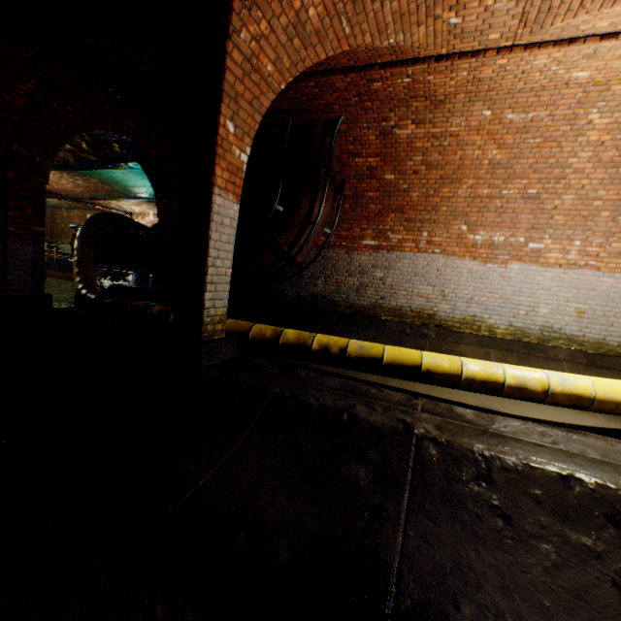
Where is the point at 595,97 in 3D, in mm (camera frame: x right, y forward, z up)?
(4332, 4723, 3239)

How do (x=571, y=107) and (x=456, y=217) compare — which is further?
(x=456, y=217)

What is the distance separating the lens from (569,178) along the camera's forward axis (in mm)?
5734

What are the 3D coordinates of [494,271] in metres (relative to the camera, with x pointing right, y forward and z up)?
(3.93, 6.63, 0.84)

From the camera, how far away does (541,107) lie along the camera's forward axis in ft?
16.6

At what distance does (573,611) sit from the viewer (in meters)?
1.45

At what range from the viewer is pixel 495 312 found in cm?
668

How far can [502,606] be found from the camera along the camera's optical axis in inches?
57.3

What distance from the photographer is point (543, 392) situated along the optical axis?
3725 mm

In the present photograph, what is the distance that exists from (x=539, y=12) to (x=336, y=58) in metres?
2.48

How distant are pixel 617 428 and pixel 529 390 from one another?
175 centimetres

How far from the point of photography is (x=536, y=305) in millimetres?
6402

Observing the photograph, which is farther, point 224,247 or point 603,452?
point 224,247

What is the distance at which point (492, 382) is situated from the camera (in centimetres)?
382

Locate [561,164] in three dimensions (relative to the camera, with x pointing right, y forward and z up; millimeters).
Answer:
(4566, 5652, 2658)

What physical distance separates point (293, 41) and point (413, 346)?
563cm

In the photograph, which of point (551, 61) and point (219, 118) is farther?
point (551, 61)

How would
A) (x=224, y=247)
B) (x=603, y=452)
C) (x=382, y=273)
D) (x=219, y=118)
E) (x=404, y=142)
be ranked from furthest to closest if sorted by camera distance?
(x=382, y=273), (x=404, y=142), (x=224, y=247), (x=219, y=118), (x=603, y=452)

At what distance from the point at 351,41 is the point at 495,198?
4305 mm

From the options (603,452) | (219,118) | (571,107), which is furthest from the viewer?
(571,107)

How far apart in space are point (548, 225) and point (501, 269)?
114 centimetres

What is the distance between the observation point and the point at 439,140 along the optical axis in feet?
19.8

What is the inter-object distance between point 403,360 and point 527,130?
4801mm
